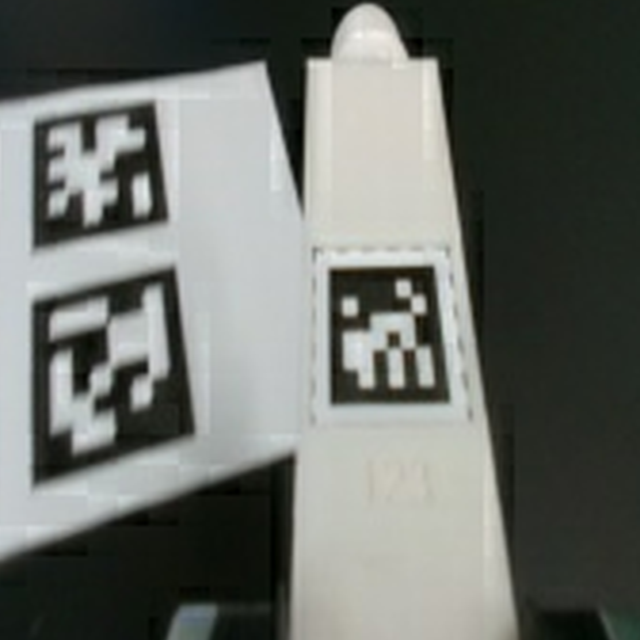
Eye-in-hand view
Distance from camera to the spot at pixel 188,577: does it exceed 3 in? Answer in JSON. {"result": true}
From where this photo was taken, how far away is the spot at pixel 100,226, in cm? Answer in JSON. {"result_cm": 23.8}
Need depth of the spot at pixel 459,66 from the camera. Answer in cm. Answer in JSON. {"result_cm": 30.5}
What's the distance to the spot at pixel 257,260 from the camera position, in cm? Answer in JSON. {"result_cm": 23.6}
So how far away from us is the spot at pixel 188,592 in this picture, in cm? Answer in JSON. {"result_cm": 17.8}
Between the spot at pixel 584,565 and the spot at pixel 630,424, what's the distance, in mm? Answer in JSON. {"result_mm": 44}
